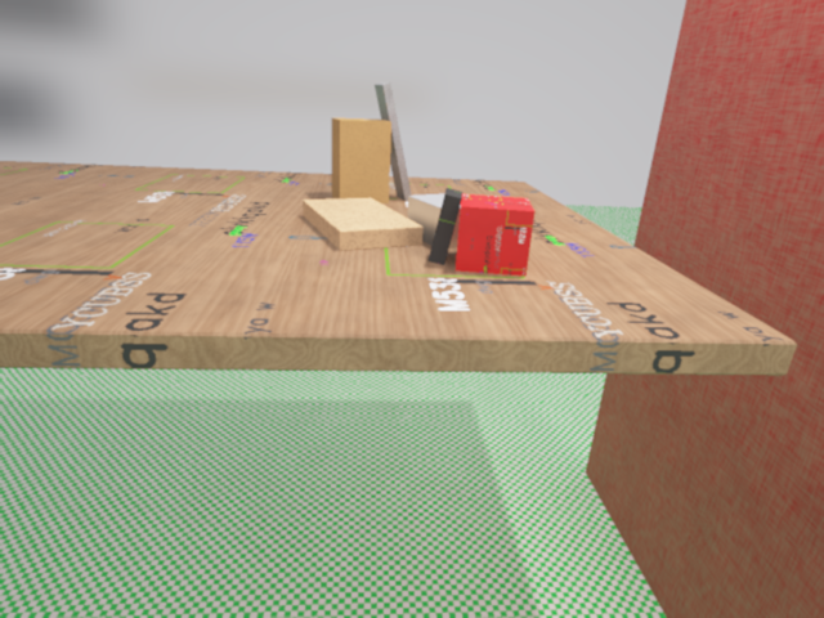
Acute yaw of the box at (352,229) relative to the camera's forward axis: 25 deg
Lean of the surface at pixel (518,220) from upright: 0 deg
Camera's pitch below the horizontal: 22 deg
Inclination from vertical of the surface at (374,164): 0 deg
